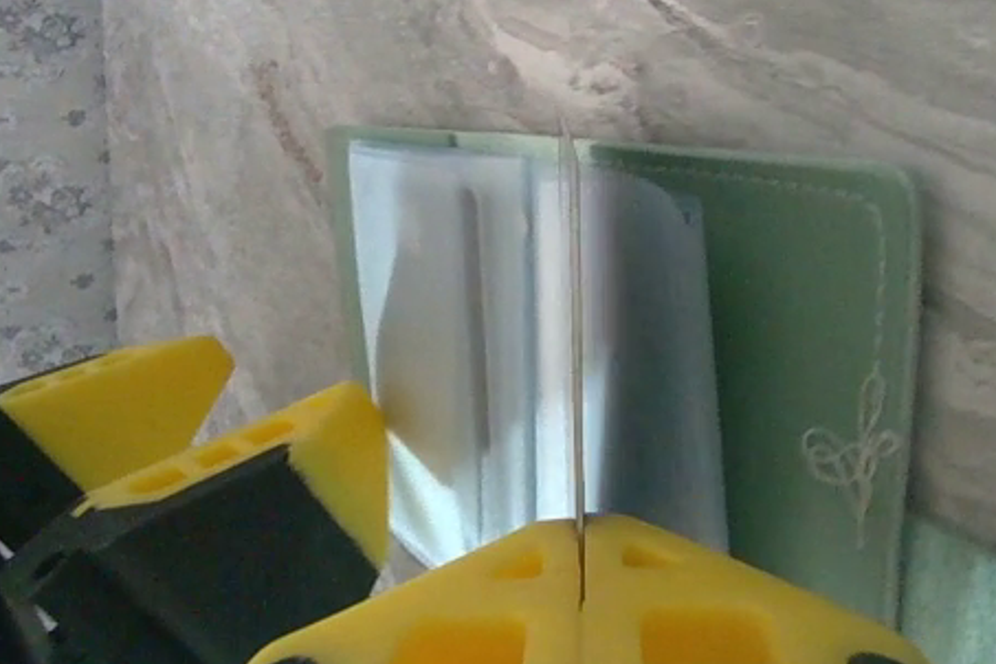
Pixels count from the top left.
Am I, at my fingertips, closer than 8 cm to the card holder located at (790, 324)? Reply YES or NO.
YES.
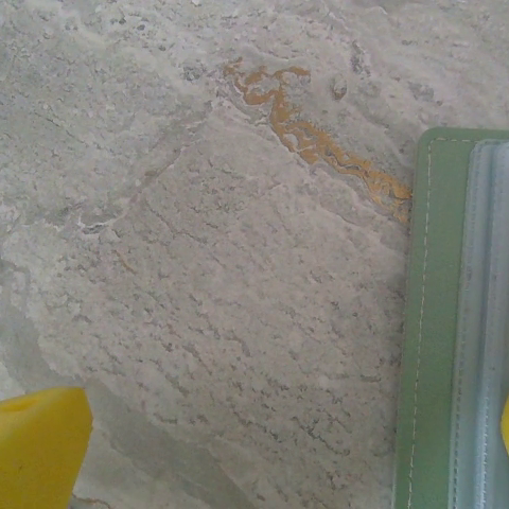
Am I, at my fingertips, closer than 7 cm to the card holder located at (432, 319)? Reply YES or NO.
YES.
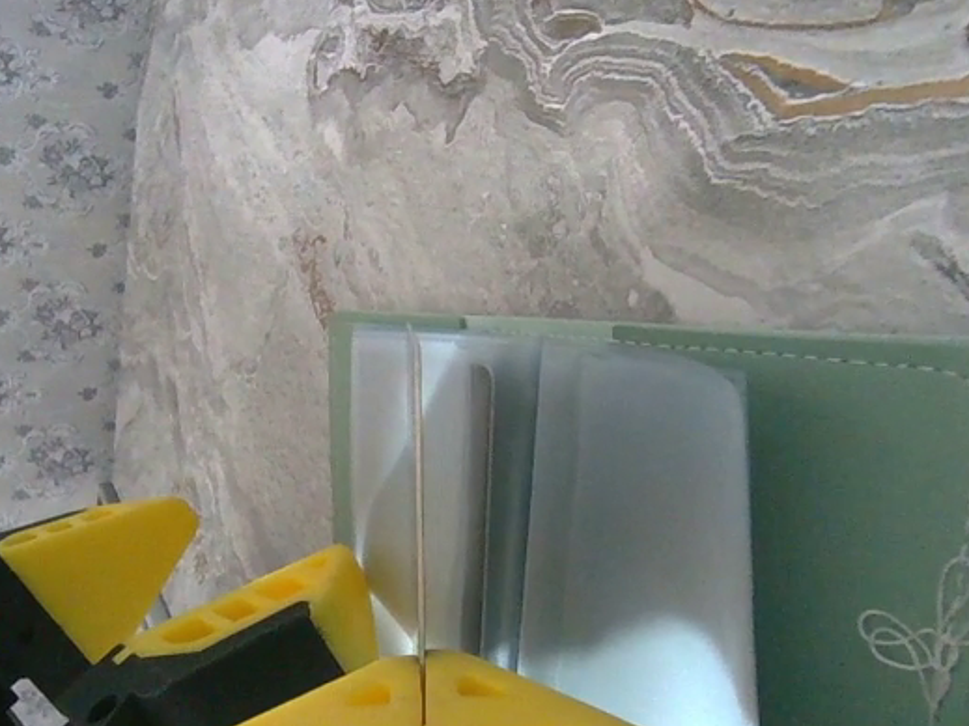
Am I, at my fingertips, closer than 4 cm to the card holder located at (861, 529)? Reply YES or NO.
NO.
